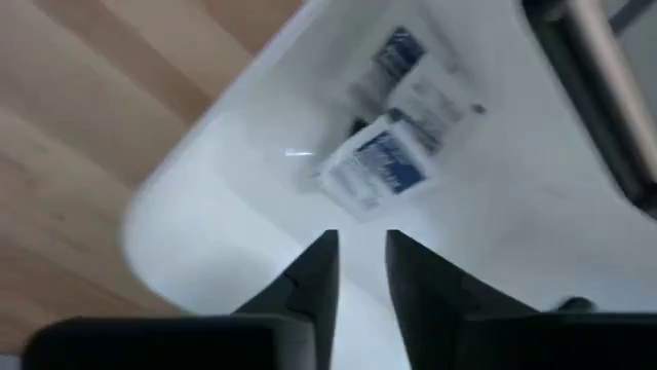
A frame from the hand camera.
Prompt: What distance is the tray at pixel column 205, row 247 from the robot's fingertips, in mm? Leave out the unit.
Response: 114

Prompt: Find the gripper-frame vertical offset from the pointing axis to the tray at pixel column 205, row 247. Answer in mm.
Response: 42 down

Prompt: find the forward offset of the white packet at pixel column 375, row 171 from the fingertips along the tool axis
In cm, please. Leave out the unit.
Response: 6.6

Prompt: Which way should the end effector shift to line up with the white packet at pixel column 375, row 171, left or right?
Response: right

